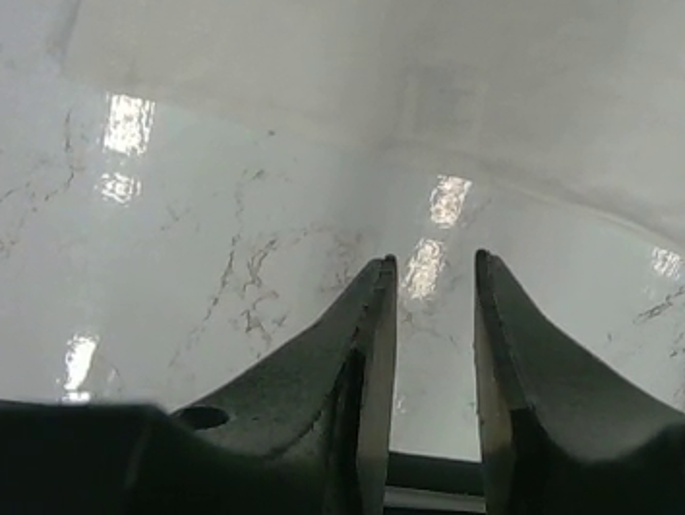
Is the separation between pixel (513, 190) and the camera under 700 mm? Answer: Yes.
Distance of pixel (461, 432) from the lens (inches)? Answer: Roughly 13.9 in.
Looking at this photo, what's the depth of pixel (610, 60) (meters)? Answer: I'd estimate 0.266 m.
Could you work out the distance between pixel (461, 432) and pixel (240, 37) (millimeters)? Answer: Somewhere around 202 mm.
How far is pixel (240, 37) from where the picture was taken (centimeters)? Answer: The depth is 25.6 cm.
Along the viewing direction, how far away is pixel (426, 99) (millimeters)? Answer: I'd say 270 mm.
